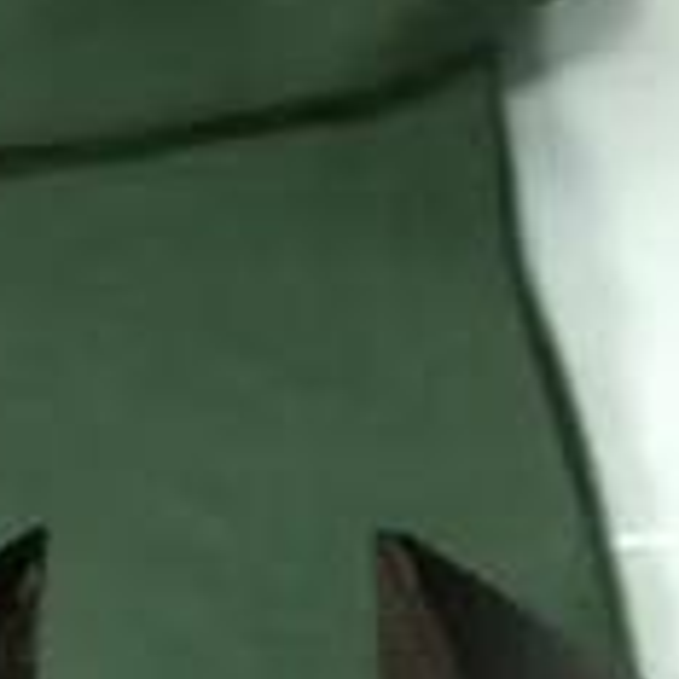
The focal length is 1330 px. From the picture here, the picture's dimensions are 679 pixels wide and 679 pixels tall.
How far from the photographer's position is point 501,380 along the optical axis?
0.240 meters

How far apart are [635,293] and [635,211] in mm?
14

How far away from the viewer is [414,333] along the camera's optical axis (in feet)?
0.800

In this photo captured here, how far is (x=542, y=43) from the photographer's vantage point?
0.220m

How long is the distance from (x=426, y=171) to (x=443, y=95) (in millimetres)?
14

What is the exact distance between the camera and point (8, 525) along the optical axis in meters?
0.267

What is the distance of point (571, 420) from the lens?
0.776 ft

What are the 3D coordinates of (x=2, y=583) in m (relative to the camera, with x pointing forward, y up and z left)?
(0.167, -0.031, 0.043)

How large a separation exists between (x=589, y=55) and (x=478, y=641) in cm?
10.3

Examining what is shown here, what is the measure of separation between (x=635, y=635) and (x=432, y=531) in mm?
39

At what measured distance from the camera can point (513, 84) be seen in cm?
22.4

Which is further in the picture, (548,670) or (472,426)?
(472,426)

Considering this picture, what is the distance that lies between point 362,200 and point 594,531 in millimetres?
71

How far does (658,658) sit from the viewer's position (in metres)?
0.242

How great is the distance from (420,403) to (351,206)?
0.127 ft

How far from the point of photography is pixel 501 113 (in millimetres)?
225

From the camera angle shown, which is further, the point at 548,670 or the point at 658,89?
the point at 658,89

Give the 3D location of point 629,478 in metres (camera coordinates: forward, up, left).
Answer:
(0.234, -0.024, -0.049)

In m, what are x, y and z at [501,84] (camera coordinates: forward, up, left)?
(0.225, 0.043, -0.027)

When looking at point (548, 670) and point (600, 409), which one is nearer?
point (548, 670)

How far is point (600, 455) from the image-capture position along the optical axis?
0.236m
